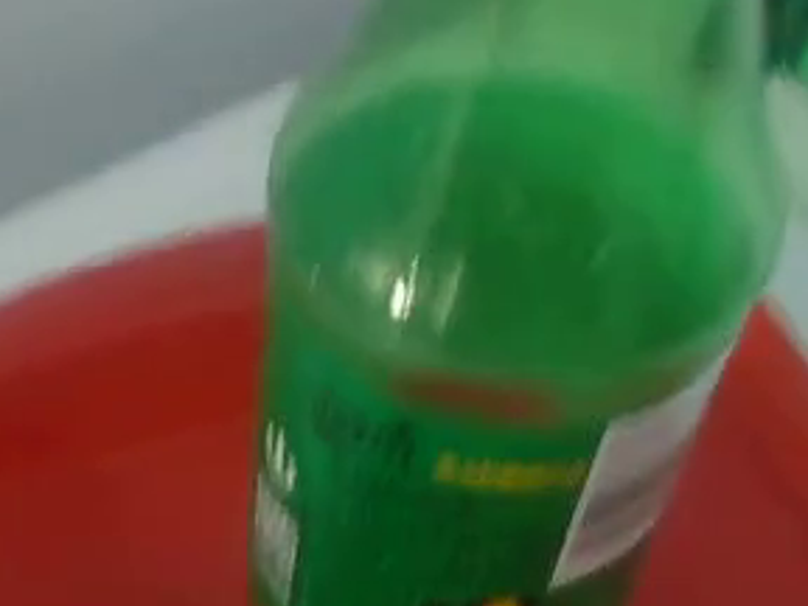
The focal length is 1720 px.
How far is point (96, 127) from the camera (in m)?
0.487
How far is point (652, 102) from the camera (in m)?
0.188
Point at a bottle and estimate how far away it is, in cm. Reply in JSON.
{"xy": [528, 211], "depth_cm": 19.0}
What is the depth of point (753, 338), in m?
0.407
